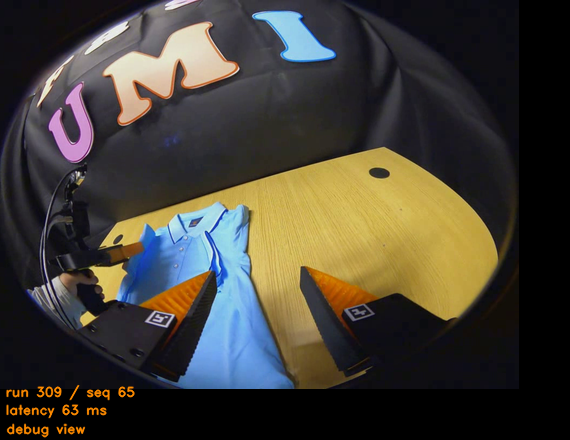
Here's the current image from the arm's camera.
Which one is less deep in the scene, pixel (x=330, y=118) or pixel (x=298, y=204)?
pixel (x=298, y=204)

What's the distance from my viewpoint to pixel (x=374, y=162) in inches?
16.3

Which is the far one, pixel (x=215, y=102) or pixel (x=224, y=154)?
pixel (x=224, y=154)

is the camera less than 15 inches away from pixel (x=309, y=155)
no

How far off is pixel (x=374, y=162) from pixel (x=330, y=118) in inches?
7.5

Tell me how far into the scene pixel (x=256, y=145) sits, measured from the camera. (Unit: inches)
17.6

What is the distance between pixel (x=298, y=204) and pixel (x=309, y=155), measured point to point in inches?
8.1

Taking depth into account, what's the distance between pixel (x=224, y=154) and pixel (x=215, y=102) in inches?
6.5

